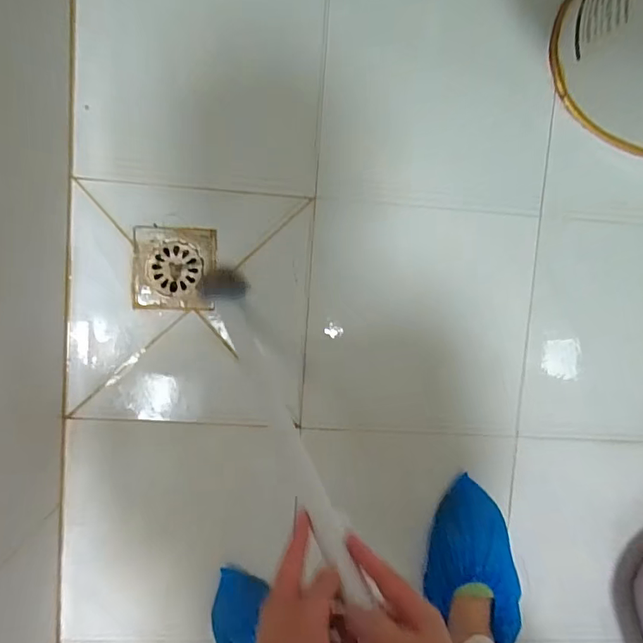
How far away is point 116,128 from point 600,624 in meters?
0.944

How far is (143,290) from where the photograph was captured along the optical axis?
589mm

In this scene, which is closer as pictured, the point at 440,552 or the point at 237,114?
the point at 237,114

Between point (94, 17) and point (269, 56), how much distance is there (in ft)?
0.655

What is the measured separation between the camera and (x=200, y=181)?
0.581m

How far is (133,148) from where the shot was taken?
568 mm

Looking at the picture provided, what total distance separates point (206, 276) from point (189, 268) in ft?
0.073

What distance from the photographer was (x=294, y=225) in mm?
591

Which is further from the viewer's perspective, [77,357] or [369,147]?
[369,147]

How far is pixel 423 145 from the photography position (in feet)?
2.118

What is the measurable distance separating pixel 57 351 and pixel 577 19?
28.84 inches

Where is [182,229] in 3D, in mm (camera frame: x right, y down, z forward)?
(-174, -115, 589)

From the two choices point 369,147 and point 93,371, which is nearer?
point 93,371

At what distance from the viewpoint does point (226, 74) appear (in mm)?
551

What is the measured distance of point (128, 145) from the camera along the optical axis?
1.862 feet

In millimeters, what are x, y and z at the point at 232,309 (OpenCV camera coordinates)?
(-114, -15, 603)

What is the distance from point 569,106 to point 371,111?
0.251 metres

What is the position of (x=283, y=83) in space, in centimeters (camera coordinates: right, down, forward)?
(-4.5, -28.2, 55.9)

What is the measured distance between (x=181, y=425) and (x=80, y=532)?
0.188m

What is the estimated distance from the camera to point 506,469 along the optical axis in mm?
651

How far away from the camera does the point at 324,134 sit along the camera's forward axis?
64.3 cm
